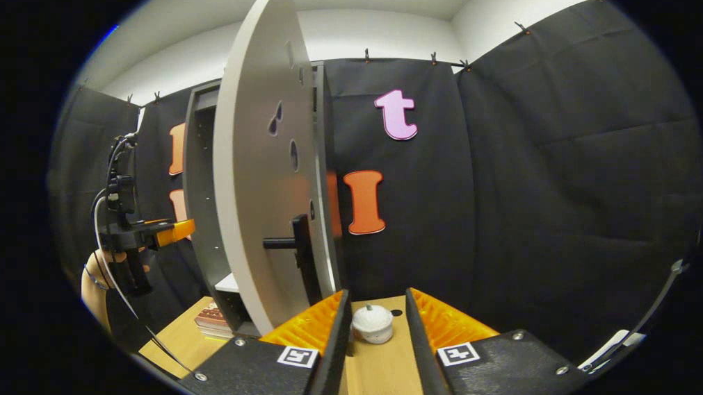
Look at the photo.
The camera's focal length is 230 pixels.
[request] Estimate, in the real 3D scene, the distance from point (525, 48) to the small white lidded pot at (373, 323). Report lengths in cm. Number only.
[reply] 135.6
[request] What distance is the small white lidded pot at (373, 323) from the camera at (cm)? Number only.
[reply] 61.1
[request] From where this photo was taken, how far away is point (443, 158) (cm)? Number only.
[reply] 99.1
